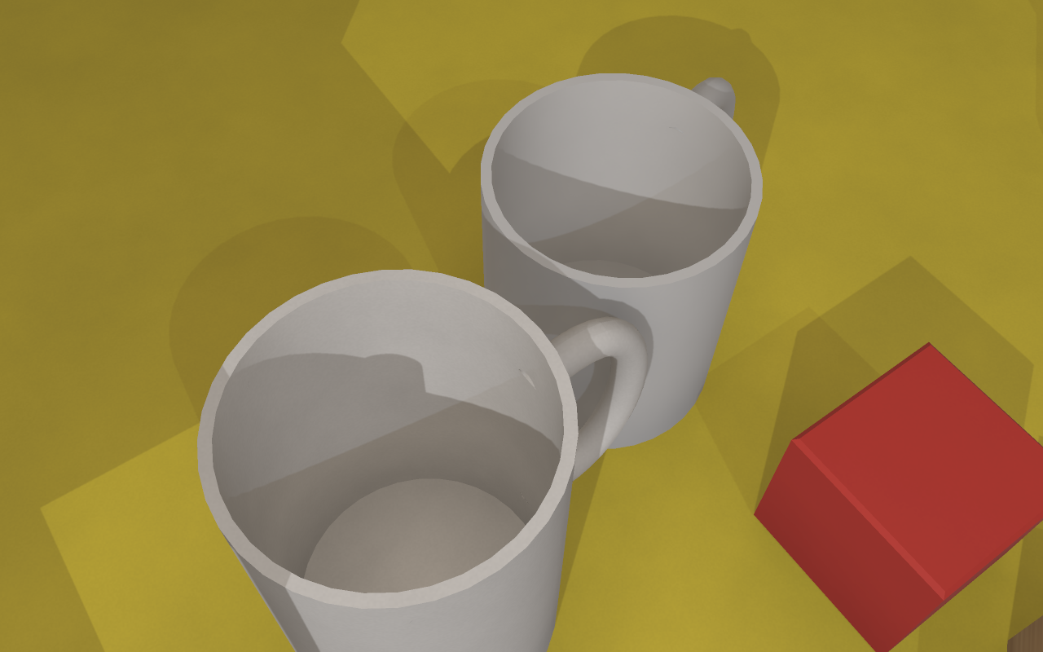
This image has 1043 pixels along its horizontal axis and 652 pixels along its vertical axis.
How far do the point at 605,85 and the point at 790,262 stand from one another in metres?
0.12

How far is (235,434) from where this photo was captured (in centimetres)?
23.2

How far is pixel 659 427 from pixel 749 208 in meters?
0.09

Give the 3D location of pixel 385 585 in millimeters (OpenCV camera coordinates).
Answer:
(-40, 77, 308)

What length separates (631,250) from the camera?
0.37 meters

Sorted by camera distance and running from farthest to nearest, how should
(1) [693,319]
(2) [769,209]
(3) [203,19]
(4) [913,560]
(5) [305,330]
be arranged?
(3) [203,19], (2) [769,209], (1) [693,319], (4) [913,560], (5) [305,330]

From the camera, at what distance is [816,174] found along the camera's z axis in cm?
40.4

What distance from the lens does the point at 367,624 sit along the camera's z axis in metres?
0.20

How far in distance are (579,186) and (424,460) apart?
0.335ft

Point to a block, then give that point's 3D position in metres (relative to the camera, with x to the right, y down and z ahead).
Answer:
(904, 495), at (0.100, 0.044, 0.271)

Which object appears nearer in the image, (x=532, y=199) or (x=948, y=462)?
(x=948, y=462)

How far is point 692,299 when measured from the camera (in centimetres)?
27.4

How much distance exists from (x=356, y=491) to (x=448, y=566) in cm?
3.7

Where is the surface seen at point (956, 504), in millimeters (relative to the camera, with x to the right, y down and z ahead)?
(113, 46, 270)

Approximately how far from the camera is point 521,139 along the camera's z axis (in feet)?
1.00

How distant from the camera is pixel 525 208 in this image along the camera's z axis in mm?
334

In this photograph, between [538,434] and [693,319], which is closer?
[538,434]

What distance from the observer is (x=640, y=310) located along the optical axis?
0.27 meters
